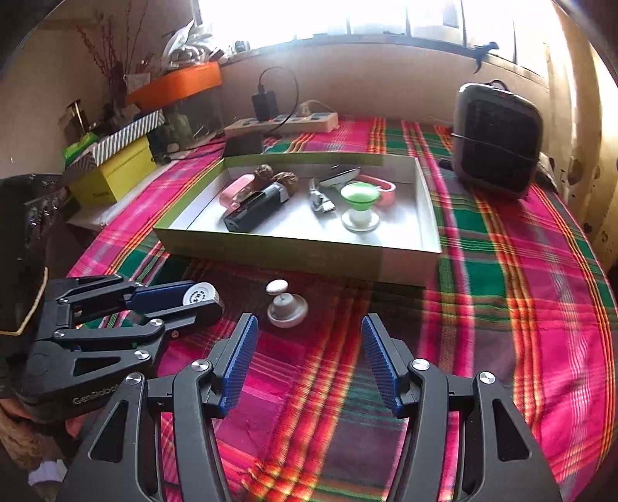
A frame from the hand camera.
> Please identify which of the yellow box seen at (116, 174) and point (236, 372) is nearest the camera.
Point (236, 372)
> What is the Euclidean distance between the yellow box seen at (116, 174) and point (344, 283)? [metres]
0.499 m
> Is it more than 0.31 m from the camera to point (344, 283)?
No
